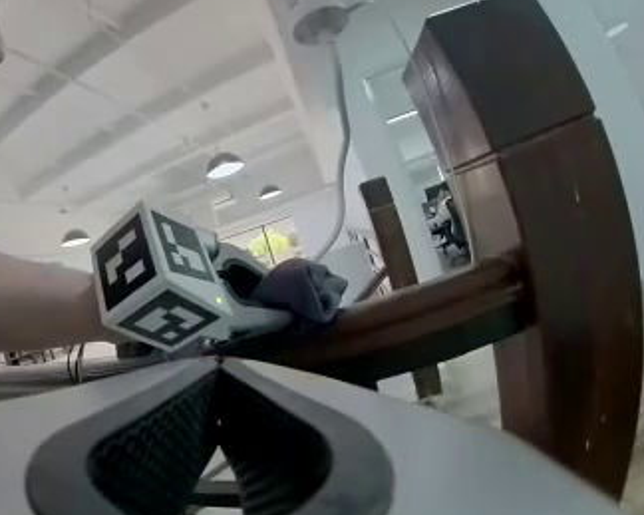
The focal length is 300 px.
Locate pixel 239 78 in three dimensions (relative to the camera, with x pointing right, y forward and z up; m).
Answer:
(-1.044, 3.660, 2.513)

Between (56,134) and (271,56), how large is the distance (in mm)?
3255

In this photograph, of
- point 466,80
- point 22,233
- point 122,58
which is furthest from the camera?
point 22,233

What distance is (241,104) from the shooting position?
436.1cm

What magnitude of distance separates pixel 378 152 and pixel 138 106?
10.739ft

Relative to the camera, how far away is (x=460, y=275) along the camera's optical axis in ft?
1.07

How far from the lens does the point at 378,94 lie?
2.86 metres

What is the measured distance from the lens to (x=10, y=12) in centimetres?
111.0

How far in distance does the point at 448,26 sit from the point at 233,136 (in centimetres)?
540.0

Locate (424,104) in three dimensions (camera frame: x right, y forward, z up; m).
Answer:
(0.141, 0.368, 0.190)

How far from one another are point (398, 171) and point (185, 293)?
9.145ft

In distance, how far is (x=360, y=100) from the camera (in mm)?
2688

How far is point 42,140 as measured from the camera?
9.110ft

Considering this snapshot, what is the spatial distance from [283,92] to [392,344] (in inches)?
201.67

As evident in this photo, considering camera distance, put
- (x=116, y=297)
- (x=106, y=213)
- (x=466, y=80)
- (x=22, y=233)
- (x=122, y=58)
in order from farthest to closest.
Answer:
(x=106, y=213), (x=22, y=233), (x=122, y=58), (x=466, y=80), (x=116, y=297)

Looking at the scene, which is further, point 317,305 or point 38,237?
point 38,237

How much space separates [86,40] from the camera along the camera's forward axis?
192.3cm

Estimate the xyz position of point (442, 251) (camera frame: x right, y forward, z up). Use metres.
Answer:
(1.831, 4.705, 0.066)

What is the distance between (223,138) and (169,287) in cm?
550.9

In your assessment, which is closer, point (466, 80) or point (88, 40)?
point (466, 80)

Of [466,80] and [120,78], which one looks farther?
[120,78]

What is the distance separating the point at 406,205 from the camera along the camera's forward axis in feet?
8.99

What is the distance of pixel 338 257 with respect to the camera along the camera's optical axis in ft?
6.10
